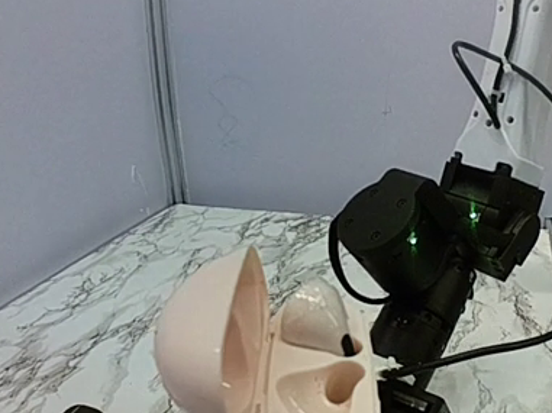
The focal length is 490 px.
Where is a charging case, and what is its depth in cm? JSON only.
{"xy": [231, 373], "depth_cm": 7.7}
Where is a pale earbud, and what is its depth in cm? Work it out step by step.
Pixel: (315, 322)
Edge pixels: (282, 306), (346, 321)
Span in the image = √((346 - 282)² + (321 - 306)²) = 66 px
Physical span ≈ 1.3 cm
Distance from the camera = focal length × physical span / span in the image = 490 × 1.3 / 66 = 9.7 cm
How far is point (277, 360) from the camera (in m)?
0.088
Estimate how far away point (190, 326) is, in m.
0.077
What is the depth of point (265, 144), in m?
0.912
